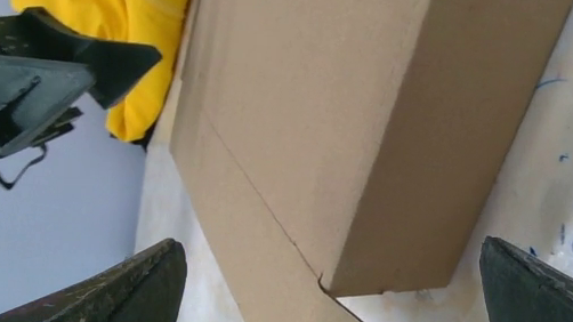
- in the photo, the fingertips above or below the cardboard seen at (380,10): below
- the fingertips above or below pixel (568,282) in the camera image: above
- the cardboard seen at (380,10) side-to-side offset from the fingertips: right 1.6 cm
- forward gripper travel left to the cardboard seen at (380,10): 7.0 cm
